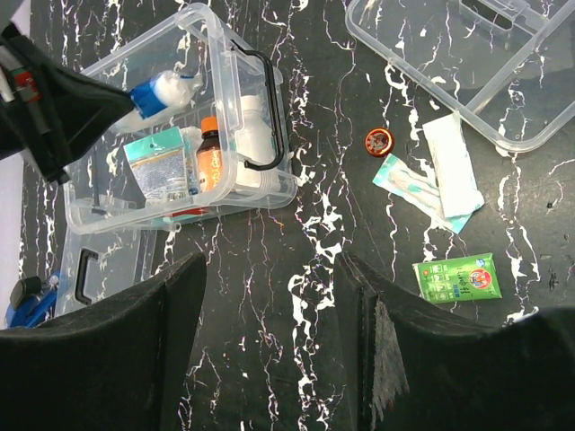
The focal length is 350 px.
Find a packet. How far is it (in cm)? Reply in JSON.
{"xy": [462, 278], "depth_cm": 27.3}
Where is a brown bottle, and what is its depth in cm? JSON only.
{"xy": [208, 154], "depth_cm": 37.3}
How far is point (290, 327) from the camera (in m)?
0.37
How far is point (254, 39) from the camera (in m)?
0.41
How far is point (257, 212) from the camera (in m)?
0.39
